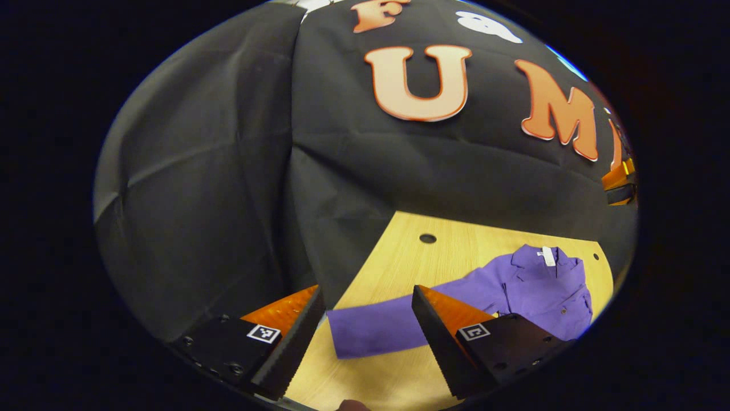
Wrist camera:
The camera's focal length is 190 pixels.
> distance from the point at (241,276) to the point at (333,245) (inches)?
roughly 17.9 inches
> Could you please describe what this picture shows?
A fisheye view shows a gripper with two black and orange jaws in front of a purple long-sleeved garment lying on a light wooden table, with a dark cloth backdrop decorated with large letters behind it.
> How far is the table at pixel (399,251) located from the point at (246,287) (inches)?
roughly 21.2 inches
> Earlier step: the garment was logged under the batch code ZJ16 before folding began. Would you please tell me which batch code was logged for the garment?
Batch code ZJ16.
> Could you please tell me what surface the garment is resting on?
It is resting on a light wooden table.
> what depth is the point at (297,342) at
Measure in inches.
roughly 2.9 inches
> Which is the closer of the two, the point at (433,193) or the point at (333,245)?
the point at (433,193)
